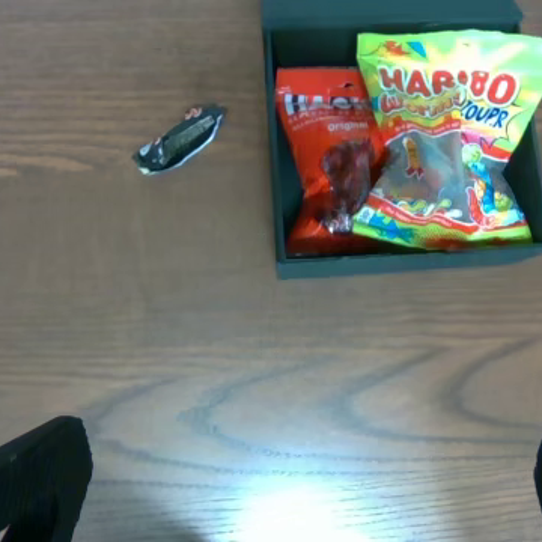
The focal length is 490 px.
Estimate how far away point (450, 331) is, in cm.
41.3
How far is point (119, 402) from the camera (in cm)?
39.0
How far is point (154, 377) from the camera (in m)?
0.40
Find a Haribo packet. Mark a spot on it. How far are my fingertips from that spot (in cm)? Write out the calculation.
Where the fingertips would meet: at (304, 444), depth ≈ 9.5 cm
Haribo packet: at (458, 83), depth ≈ 35.1 cm
Ahead = object depth - fingertip depth = 35.1 - 9.5 = 25.6 cm
Right of the fingertips ≈ 10.8 cm
Down from the fingertips ≈ -16.9 cm
Distance = √(ahead² + right² + down²) = √(25.6² + 10.8² + (-16.9)²) = 32.5 cm
